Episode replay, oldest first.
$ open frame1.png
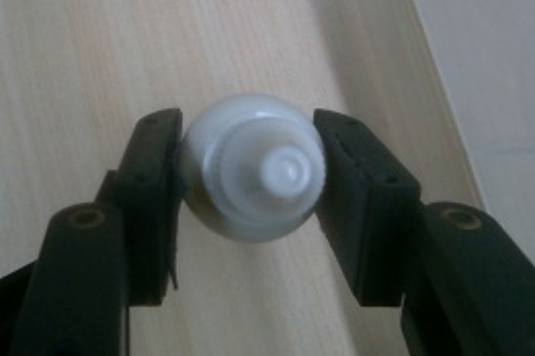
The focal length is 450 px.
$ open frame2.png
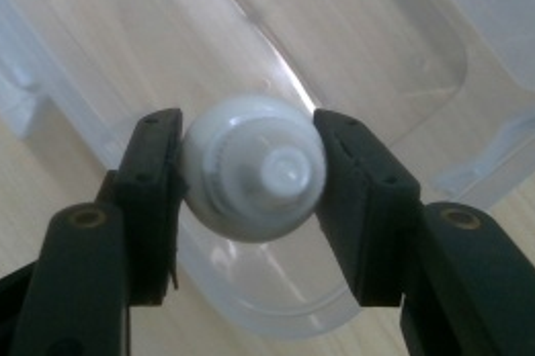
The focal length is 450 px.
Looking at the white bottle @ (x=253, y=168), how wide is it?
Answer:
Around 27 millimeters.
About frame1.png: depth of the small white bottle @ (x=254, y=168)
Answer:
Around 77 millimeters.
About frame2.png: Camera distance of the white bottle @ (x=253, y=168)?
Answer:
Around 79 millimeters.
